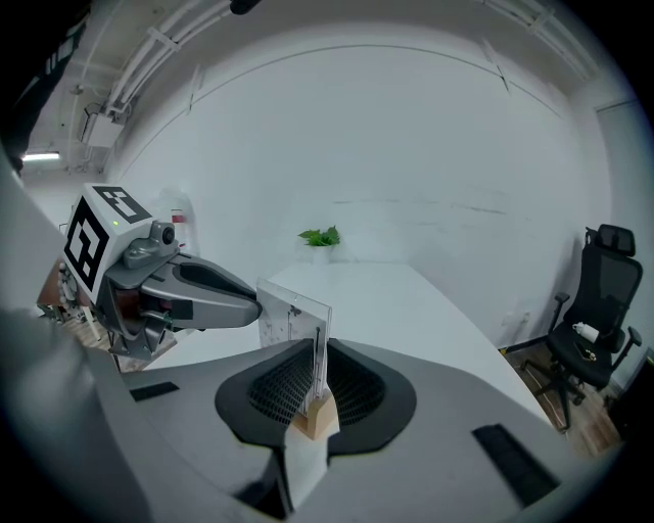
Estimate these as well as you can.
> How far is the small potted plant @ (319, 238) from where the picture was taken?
About 71.6 cm
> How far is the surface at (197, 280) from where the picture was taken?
About 14.3 cm
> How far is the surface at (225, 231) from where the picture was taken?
About 88.9 cm
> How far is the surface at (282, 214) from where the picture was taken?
About 78.3 cm
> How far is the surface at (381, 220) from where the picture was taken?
About 69.5 cm
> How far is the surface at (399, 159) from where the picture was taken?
About 60.7 cm
